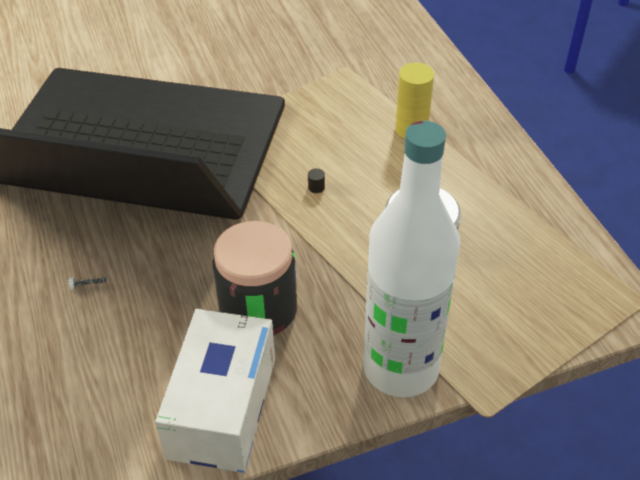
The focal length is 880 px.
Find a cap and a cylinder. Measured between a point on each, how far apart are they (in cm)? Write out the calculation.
Cap: at (316, 180), depth ≈ 102.3 cm
Cylinder: at (413, 95), depth ≈ 105.2 cm
Offset across the image ≈ 15.6 cm
Depth offset = 105.2 − 102.3 = 2.9 cm
Total distance = √(offset across the image² + depth offset²) = √(15.6² + 2.9²) = 15.9 cm
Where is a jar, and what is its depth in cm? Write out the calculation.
Pixel: (256, 273)
Edges: (252, 221), (256, 317)
Span in the image = √((256 − 252)² + (317 − 221)²) = 96 px
Physical span ≈ 9.5 cm
Distance = focal length × physical span ÷ span in the image = 880 × 9.5 ÷ 96 = 87.1 cm
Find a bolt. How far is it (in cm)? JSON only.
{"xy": [84, 282], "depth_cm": 94.1}
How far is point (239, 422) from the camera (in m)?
0.756
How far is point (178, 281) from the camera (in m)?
0.952
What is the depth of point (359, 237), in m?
0.990
